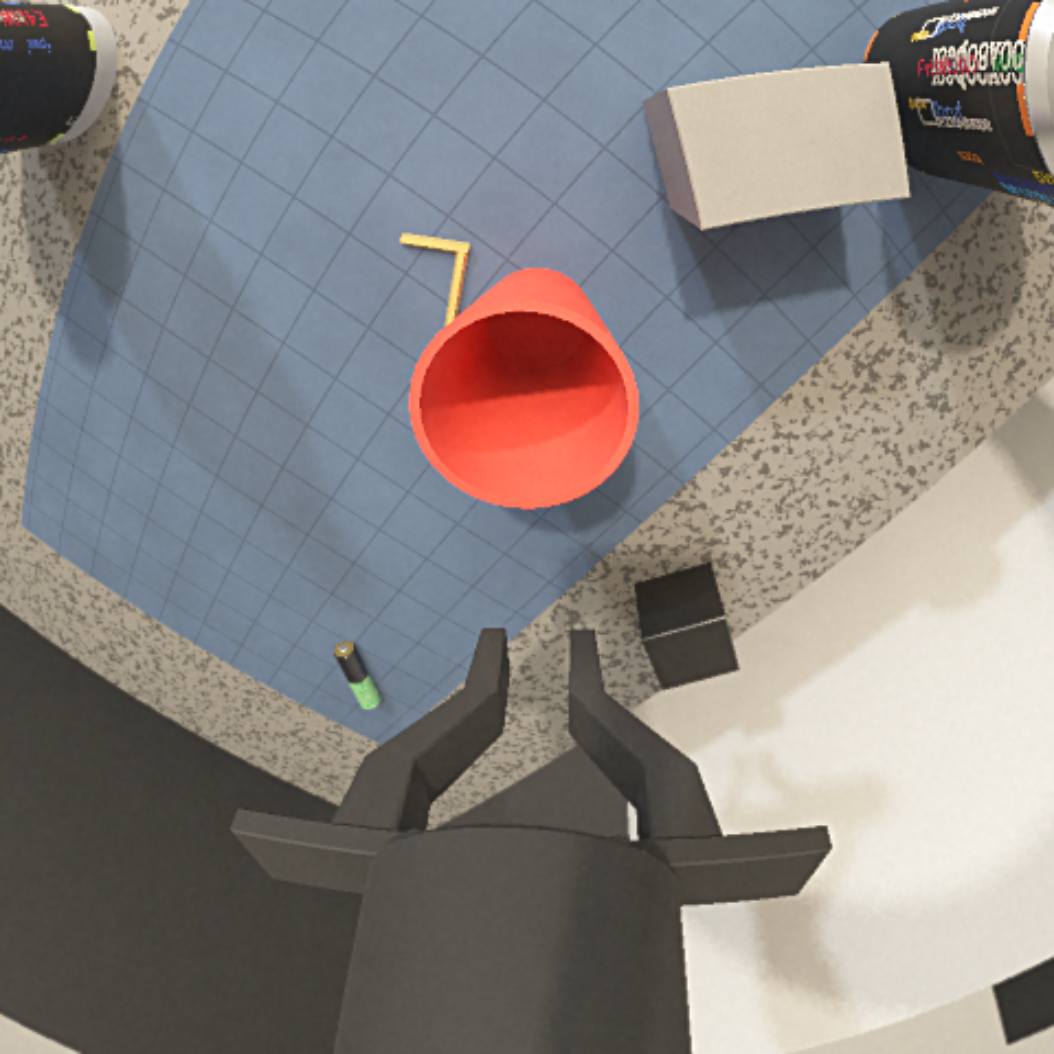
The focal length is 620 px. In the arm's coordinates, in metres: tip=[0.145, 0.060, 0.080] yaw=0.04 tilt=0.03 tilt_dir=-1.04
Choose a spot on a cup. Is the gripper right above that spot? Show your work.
Cup: pixel (525, 394)
Going straight down, the gripper lands at: (551, 422)
Gap right in the picture ≈ -0.009 m
Gap up in the picture ≈ 0.024 m
Picture right, in the arm's axes = (cos(yaw), sin(yaw)) = (cos(0.04), sin(0.04)) = (0.999, 0.040)
Picture up, in the arm's axes = (-sin(yaw), cos(yaw)) = (-0.040, 0.999)
Move = gap right · picture right + gap up · picture up = -0.009 · (0.999, 0.040) + 0.024 · (-0.040, 0.999) = (-0.010, 0.024) m
Target = tip + move = (0.145, 0.060) + (-0.010, 0.024) = (0.135, 0.084) m
Length of the move = √((-0.010)² + 0.024²) = 0.026 m
Lined up (within 0.02 m)? 0.026 ≥ 0.02, so no
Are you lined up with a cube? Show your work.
Cube: pixel (686, 626)
Going straight down, the gripper lands at: (551, 422)
Gap right in the picture ≈ 0.064 m
Gap up in the picture ≈ -0.087 m
Picture right, in the arm's axes = (cos(yaw), sin(yaw)) = (cos(0.04), sin(0.04)) = (0.999, 0.040)
Picture up, in the arm's axes = (-sin(yaw), cos(yaw)) = (-0.040, 0.999)
Move = gap right · picture right + gap up · picture up = 0.064 · (0.999, 0.040) + (-0.087) · (-0.040, 0.999) = (0.067, -0.084) m
Target = tip + move = (0.145, 0.060) + (0.067, -0.084) = (0.212, -0.024) m
Length of the move = √(0.067² + (-0.084)²) = 0.107 m
Lined up (within 0.02 m)? 0.107 ≥ 0.02, so no
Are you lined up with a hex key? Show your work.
Hex key: pixel (457, 271)
Going straight down, the gripper lands at: (551, 422)
Gap right in the picture ≈ -0.035 m
Gap up in the picture ≈ 0.070 m
Picture right, in the arm's axes = (cos(yaw), sin(yaw)) = (cos(0.04), sin(0.04)) = (0.999, 0.040)
Picture up, in the arm's axes = (-sin(yaw), cos(yaw)) = (-0.040, 0.999)
Move = gap right · picture right + gap up · picture up = -0.035 · (0.999, 0.040) + 0.070 · (-0.040, 0.999) = (-0.038, 0.069) m
Target = tip + move = (0.145, 0.060) + (-0.038, 0.069) = (0.107, 0.129) m
Length of the move = √((-0.038)² + 0.069²) = 0.079 m
Lined up (within 0.02 m)? 0.079 ≥ 0.02, so no
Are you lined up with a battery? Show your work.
Battery: pixel (356, 675)
Going straight down, the gripper lands at: (551, 422)
Gap right in the picture ≈ -0.122 m
Gap up in the picture ≈ -0.158 m
Picture right, in the arm's axes = (cos(yaw), sin(yaw)) = (cos(0.04), sin(0.04)) = (0.999, 0.040)
Picture up, in the arm's axes = (-sin(yaw), cos(yaw)) = (-0.040, 0.999)
Move = gap right · picture right + gap up · picture up = -0.122 · (0.999, 0.040) + (-0.158) · (-0.040, 0.999) = (-0.116, -0.163) m
Target = tip + move = (0.145, 0.060) + (-0.116, -0.163) = (0.029, -0.103) m
Length of the move = √((-0.116)² + (-0.163)²) = 0.200 m
Lined up (within 0.02 m)? 0.200 ≥ 0.02, so no
